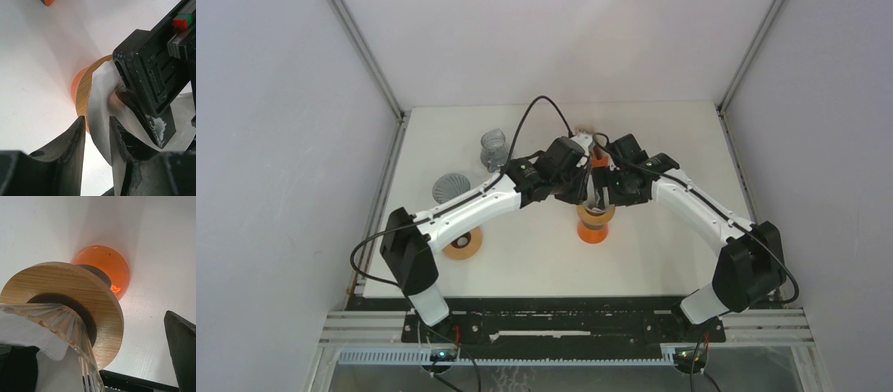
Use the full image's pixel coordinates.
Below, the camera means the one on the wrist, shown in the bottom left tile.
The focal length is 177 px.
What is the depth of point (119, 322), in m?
0.125
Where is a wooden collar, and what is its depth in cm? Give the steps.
Position in the image: (69, 284)
Edge pixels: (24, 269), (123, 334)
Apparent size = √((123 − 24)² + (334 − 269)²) = 118 px
Real size ≈ 8.2 cm
Depth = focal length × real size / apparent size = 177 × 8.2 / 118 = 12.3 cm
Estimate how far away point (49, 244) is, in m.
0.255
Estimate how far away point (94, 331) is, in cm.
12.9
